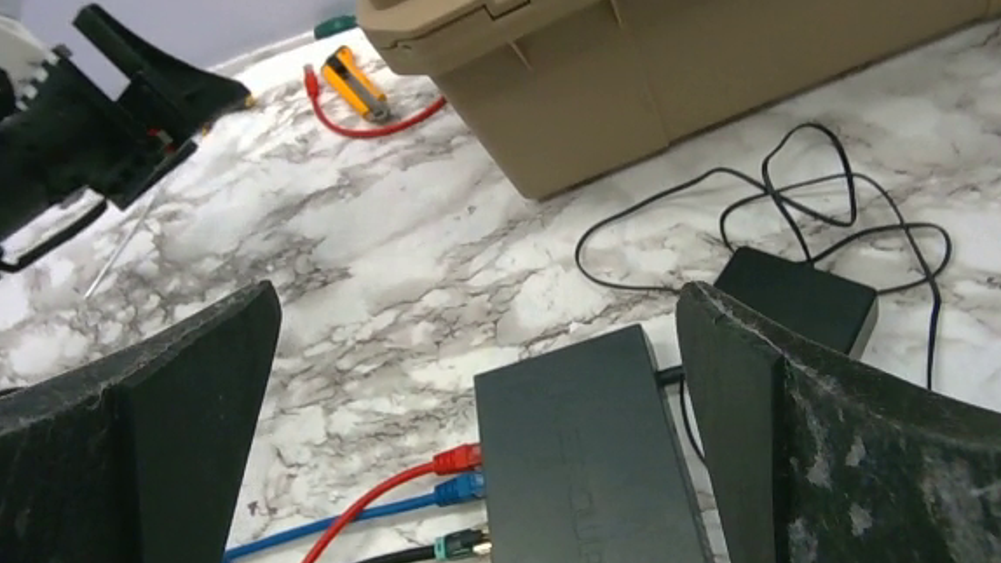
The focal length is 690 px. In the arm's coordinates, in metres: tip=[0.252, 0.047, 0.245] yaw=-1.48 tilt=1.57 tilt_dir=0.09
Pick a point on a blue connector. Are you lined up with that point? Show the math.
Blue connector: at (466, 488)
Going straight down, the gripper lands at: (690, 539)
Error right in the picture ≈ -0.113 m
Error up in the picture ≈ 0.039 m
Picture right, in the arm's axes = (cos(yaw), sin(yaw)) = (cos(-1.48), sin(-1.48)) = (0.091, -0.996)
Picture up, in the arm's axes = (-sin(yaw), cos(yaw)) = (0.996, 0.091)
Move = error right · picture right + error up · picture up = -0.113 · (0.091, -0.996) + 0.039 · (0.996, 0.091) = (0.029, 0.116) m
Goal = tip + move = (0.252, 0.047) + (0.029, 0.116) = (0.281, 0.163) m
Distance to move = √(0.029² + 0.116²) = 0.120 m
Lined up (within 0.02 m)? 0.120 ≥ 0.02, so no
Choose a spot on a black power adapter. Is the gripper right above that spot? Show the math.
Black power adapter: at (827, 309)
Going straight down, the gripper lands at: (690, 539)
Error right in the picture ≈ 0.084 m
Error up in the picture ≈ 0.091 m
Picture right, in the arm's axes = (cos(yaw), sin(yaw)) = (cos(-1.48), sin(-1.48)) = (0.091, -0.996)
Picture up, in the arm's axes = (-sin(yaw), cos(yaw)) = (0.996, 0.091)
Move = error right · picture right + error up · picture up = 0.084 · (0.091, -0.996) + 0.091 · (0.996, 0.091) = (0.098, -0.075) m
Goal = tip + move = (0.252, 0.047) + (0.098, -0.075) = (0.350, -0.028) m
Distance to move = √(0.098² + (-0.075)²) = 0.123 m
Lined up (within 0.02 m)? 0.123 ≥ 0.02, so no
